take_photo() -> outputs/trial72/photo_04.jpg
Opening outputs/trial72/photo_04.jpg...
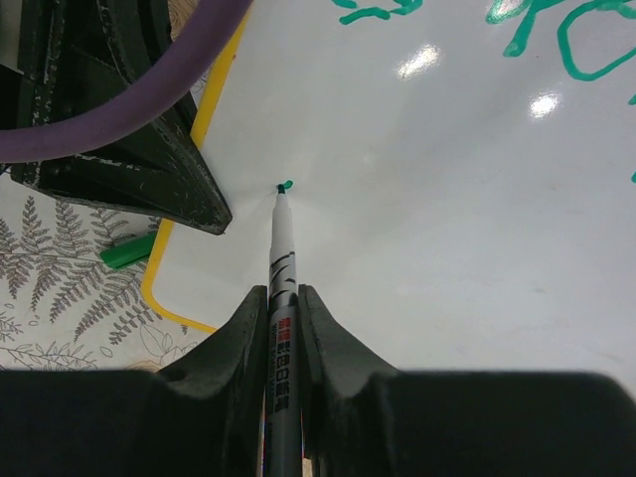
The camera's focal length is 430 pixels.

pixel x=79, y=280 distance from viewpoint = 25.4 centimeters
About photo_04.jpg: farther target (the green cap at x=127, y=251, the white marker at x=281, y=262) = the green cap
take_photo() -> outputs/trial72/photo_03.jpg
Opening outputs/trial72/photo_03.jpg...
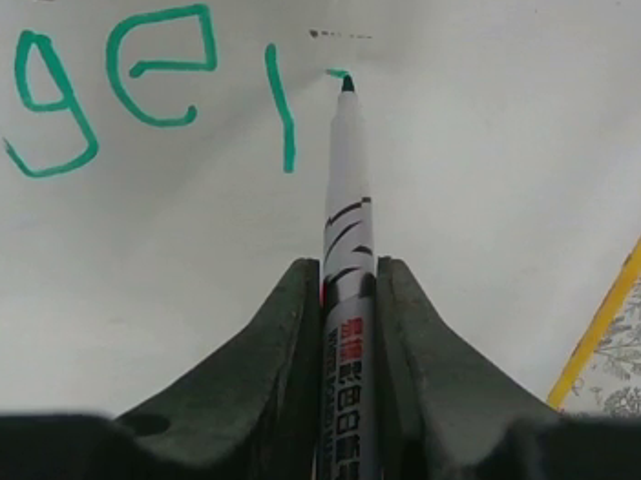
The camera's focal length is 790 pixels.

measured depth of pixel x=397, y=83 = 19.7 centimeters
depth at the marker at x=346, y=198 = 15.5 centimeters
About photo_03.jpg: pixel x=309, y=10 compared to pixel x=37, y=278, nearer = pixel x=309, y=10
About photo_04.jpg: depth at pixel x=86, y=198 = 16.9 centimeters
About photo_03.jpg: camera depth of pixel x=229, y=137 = 21.1 centimeters
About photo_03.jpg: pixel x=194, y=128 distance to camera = 20.9 centimeters
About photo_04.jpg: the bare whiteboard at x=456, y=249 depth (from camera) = 20.7 centimeters
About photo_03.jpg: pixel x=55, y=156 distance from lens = 21.6 centimeters
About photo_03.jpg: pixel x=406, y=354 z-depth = 9.8 centimeters
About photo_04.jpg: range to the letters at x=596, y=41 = 14.3 centimeters
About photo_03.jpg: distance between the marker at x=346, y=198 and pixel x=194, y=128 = 6.9 centimeters
